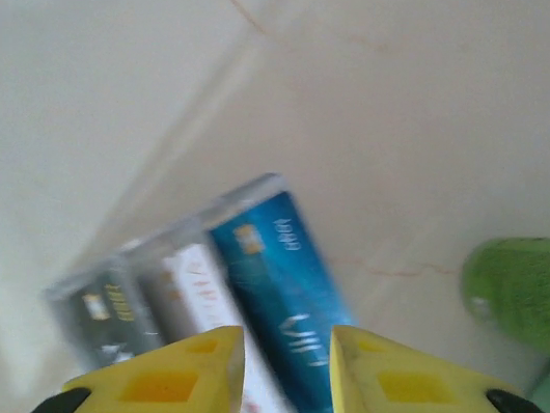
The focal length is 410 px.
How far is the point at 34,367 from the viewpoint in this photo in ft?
0.638

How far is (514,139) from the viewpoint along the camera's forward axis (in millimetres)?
213

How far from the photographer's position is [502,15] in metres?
0.216

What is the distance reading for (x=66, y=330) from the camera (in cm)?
19.4

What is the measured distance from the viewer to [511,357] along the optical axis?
20.6cm

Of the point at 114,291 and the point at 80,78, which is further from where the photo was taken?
the point at 80,78

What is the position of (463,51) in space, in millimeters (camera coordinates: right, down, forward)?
(101, -83, 214)

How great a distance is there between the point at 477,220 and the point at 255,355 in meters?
0.137

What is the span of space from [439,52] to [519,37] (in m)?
0.046

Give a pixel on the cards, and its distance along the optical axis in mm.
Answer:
(269, 272), 152 mm

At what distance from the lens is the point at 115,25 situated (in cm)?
20.6

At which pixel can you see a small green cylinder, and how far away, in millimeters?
[539, 294], 150 millimeters

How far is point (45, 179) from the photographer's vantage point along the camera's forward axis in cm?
20.0

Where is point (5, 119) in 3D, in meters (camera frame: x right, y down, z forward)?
(-0.133, -0.043, 0.201)

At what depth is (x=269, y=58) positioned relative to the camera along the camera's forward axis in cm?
20.9

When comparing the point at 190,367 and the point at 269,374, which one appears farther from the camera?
the point at 269,374

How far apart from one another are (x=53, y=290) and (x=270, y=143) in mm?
127

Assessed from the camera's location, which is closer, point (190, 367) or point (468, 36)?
point (190, 367)

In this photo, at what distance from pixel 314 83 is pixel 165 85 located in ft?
0.250
